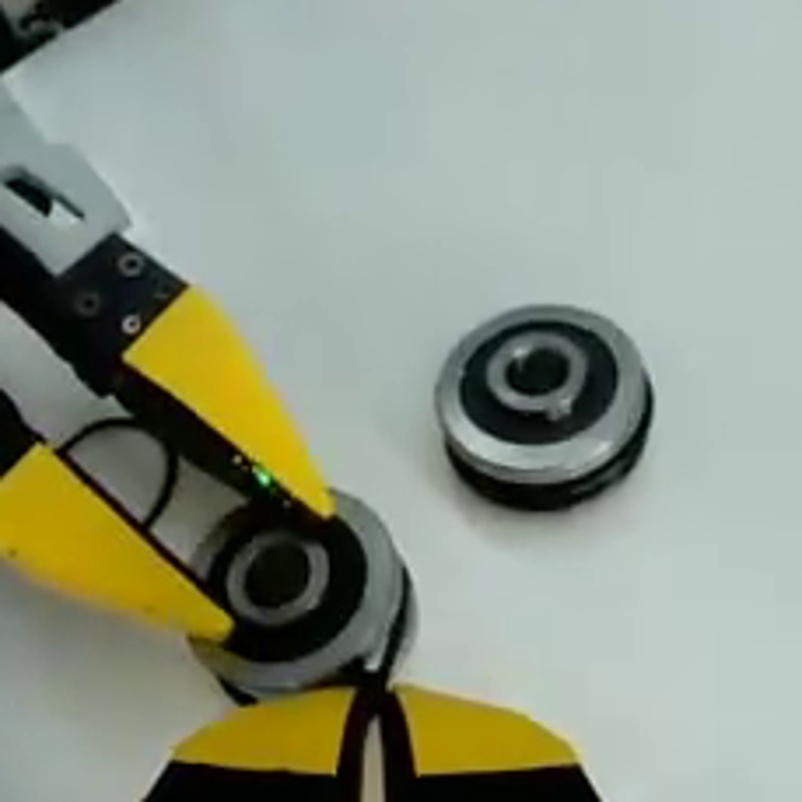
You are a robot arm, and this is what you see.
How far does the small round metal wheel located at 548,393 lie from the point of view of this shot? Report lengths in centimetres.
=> 13.9 cm
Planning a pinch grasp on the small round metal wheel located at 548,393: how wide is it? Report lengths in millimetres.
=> 41 mm
